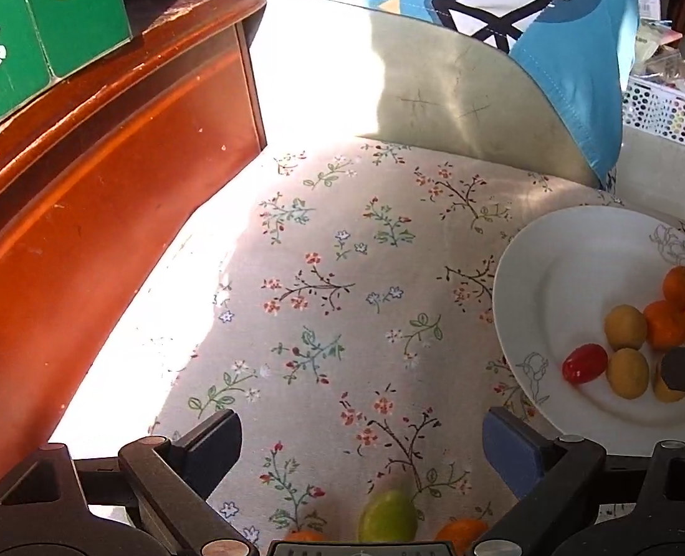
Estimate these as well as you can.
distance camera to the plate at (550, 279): 0.29 metres
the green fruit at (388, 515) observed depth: 0.19 metres
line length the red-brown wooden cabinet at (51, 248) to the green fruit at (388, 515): 0.24 metres
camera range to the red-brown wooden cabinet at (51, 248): 0.24 metres
